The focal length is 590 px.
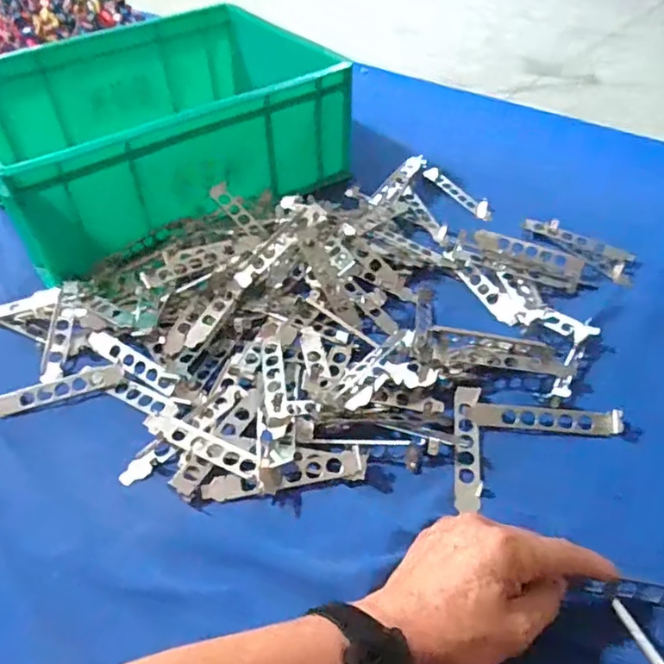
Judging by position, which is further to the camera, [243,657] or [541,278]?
[541,278]

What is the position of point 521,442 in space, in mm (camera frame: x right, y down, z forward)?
(150, 88, 468)

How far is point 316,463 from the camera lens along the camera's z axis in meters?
0.452

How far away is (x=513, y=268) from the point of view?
61.1 cm

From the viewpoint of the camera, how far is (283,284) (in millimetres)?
597

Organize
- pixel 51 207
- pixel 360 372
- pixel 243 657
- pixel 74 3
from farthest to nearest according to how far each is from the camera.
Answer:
1. pixel 74 3
2. pixel 51 207
3. pixel 360 372
4. pixel 243 657

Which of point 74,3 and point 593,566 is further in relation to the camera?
point 74,3

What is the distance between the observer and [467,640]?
1.037 feet

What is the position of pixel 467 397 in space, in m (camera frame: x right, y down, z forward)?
(0.113, 0.054, 0.491)

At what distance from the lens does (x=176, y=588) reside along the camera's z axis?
408 mm

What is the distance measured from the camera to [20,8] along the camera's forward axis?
4.152ft

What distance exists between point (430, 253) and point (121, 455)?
371 mm

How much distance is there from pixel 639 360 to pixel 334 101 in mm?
436

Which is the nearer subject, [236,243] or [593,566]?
[593,566]

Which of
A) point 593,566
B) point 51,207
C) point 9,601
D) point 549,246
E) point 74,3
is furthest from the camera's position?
point 74,3

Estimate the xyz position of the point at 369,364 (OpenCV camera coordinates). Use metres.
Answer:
(0.032, 0.028, 0.511)

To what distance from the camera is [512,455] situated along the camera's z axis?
1.508ft

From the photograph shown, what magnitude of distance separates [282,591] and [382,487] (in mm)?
103

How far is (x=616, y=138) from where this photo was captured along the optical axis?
898 mm

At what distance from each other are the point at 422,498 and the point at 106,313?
1.144 ft

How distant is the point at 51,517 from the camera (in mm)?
439

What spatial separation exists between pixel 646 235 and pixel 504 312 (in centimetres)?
24.9

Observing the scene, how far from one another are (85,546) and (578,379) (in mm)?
420
